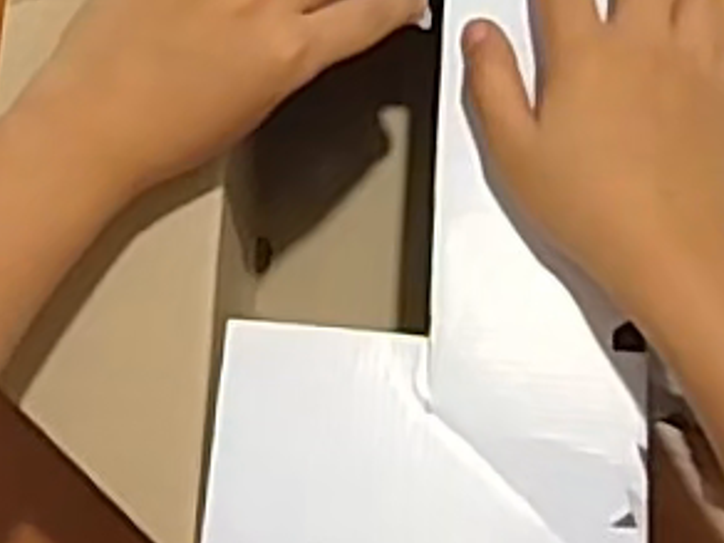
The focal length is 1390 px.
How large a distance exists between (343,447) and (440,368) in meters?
0.04

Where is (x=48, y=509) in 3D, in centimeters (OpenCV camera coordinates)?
(-12.7, 9.6, 57.2)

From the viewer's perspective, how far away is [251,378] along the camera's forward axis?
0.48 metres

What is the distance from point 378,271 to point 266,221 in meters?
0.05

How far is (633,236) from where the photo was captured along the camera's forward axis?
17.79 inches

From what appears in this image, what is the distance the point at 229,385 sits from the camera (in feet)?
1.55

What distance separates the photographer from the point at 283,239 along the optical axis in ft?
1.97

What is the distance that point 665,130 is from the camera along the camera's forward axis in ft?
1.49

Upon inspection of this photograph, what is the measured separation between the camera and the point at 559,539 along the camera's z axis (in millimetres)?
461

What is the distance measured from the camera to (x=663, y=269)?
44.7cm

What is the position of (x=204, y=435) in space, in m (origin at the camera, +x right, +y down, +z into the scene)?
(-0.052, 0.054, 0.468)

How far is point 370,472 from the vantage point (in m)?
0.47

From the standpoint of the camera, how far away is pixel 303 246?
59.7 centimetres

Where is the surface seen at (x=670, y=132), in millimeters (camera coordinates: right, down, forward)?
(101, -46, 454)

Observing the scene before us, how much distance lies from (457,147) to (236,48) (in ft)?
0.32
